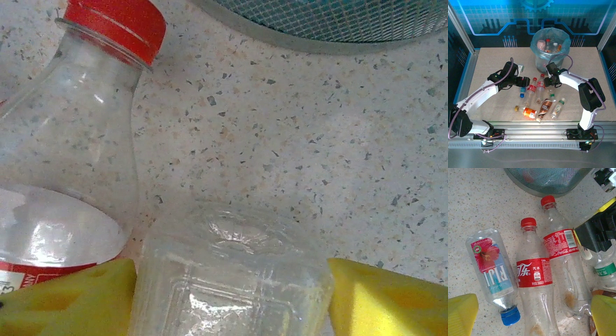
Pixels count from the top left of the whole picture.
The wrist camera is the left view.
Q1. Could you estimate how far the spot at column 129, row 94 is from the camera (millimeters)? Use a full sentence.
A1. The camera is separated from the spot at column 129, row 94 by 97 millimeters.

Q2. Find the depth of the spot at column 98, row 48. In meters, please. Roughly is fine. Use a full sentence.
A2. The camera sees the spot at column 98, row 48 at a depth of 0.08 meters.

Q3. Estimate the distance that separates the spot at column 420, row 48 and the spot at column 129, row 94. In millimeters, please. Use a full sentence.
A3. The distance from the spot at column 420, row 48 to the spot at column 129, row 94 is 128 millimeters.

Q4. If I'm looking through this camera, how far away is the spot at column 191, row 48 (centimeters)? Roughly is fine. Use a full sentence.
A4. The distance between the lens and the spot at column 191, row 48 is 12 centimeters.

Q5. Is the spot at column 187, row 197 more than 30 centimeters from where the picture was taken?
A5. no

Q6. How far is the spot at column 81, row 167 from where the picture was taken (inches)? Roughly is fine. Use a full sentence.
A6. The range from the camera to the spot at column 81, row 167 is 3 inches.

